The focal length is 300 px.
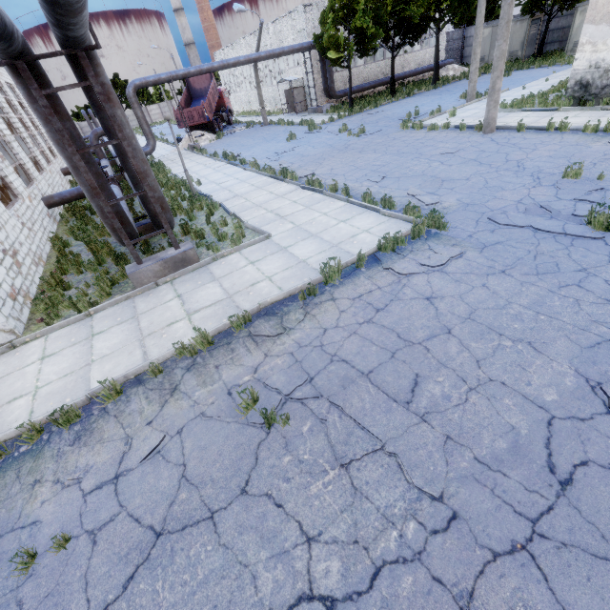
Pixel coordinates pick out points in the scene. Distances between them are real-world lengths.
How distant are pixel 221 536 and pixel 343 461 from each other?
60.3 inches

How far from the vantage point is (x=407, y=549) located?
2902mm

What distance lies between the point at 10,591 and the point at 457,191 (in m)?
11.6

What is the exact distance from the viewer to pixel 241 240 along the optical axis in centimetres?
896

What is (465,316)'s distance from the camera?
5.09m

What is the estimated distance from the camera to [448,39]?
37.9m

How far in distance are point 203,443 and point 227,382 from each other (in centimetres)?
102

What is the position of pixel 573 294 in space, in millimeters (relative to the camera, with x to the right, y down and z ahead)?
(4405, -164, 5008)

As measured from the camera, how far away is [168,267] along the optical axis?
8.02m

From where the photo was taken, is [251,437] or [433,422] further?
[251,437]

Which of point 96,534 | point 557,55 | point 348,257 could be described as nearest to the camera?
point 96,534

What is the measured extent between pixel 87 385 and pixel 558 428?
7171mm

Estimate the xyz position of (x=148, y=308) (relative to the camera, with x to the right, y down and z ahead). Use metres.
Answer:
(-3.74, 0.08, 7.27)

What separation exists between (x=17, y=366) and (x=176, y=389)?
4181mm

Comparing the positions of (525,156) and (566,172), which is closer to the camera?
(566,172)

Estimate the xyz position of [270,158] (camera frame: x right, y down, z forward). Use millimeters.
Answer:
(-2012, -8462, 17641)

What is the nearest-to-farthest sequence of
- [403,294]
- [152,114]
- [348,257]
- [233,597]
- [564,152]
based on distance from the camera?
1. [233,597]
2. [403,294]
3. [348,257]
4. [564,152]
5. [152,114]

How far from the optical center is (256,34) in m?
34.0

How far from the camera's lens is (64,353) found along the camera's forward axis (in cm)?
650

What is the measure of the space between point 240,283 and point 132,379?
3.06 meters

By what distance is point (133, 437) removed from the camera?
450cm

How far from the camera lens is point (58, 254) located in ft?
37.2
